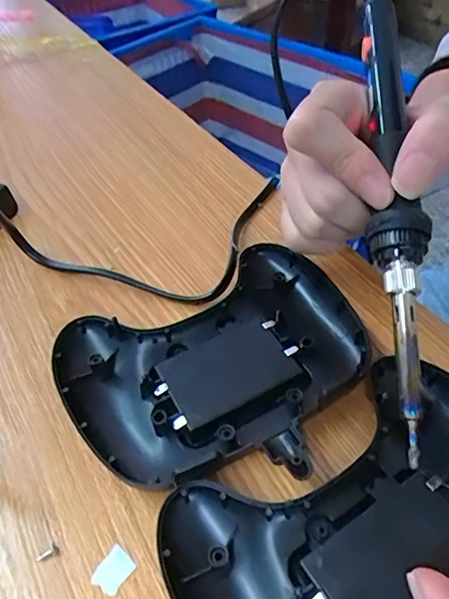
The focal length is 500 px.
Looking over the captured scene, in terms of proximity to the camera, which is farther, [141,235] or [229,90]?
[229,90]

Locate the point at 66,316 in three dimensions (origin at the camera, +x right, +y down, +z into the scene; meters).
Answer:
(-0.078, 0.008, 0.250)

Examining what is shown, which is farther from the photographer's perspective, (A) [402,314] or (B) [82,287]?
(B) [82,287]

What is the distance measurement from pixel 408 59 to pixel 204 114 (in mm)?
1209

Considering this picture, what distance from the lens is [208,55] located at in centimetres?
163.3

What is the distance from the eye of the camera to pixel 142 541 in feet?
0.570

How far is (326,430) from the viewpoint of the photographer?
7.77 inches

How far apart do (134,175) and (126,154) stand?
0.033m

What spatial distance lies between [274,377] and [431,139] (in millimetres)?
106

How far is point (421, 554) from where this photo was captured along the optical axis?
0.504 feet

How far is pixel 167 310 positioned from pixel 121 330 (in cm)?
3.5

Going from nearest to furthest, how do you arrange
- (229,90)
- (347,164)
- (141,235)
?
(347,164)
(141,235)
(229,90)

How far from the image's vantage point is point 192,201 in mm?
314

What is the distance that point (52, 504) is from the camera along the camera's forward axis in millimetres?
185

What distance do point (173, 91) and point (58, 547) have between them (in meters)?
1.562

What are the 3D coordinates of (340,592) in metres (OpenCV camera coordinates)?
(0.034, 0.085, 0.147)

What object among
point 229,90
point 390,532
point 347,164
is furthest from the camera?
point 229,90

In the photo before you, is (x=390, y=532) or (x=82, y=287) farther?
(x=82, y=287)

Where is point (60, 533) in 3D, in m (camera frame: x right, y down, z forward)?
(-0.058, 0.082, 0.177)

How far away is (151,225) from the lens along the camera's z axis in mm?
299

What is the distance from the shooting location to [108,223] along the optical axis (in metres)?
0.300

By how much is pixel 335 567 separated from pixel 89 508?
8.8 centimetres

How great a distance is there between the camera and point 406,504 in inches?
6.44
